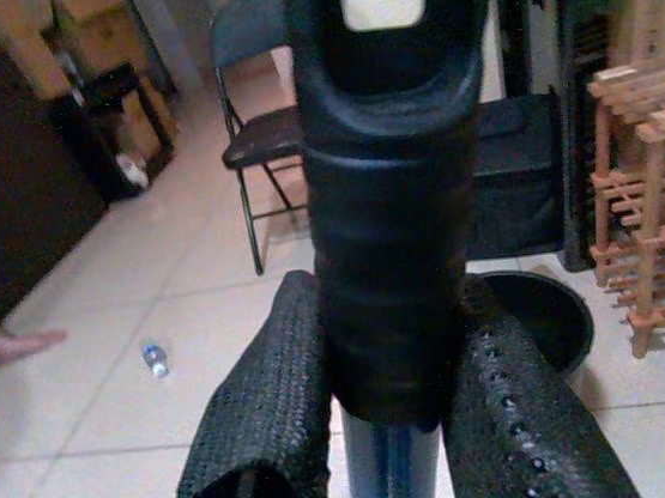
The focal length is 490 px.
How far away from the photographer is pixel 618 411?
0.788 meters

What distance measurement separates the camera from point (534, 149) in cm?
107.4

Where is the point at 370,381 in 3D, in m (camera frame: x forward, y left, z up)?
(0.075, -0.006, -0.021)

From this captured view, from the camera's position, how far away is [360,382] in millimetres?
77

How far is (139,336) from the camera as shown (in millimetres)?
1386

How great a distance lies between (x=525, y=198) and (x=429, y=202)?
1.087 metres

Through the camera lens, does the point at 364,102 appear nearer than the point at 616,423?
Yes

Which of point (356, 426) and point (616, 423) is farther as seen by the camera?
point (616, 423)

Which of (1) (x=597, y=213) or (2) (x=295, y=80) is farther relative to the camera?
(1) (x=597, y=213)

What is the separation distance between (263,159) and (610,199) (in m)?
0.797

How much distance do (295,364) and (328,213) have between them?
22 mm

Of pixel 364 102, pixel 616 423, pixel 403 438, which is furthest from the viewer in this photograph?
pixel 616 423

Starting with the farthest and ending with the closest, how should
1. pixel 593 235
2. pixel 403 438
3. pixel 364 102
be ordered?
pixel 593 235
pixel 403 438
pixel 364 102

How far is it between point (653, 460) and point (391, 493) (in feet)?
2.714

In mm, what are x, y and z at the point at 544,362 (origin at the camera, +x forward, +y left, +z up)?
(68, -30, -16)

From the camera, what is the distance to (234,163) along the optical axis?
1.266 meters

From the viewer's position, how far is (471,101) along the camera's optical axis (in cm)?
6.0

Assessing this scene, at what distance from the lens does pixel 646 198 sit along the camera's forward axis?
26.79 inches

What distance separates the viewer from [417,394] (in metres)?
0.076

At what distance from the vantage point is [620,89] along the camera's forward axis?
2.416 ft

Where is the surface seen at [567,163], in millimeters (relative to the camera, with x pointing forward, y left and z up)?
(917, -454, 166)

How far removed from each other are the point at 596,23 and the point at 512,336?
94.3 cm
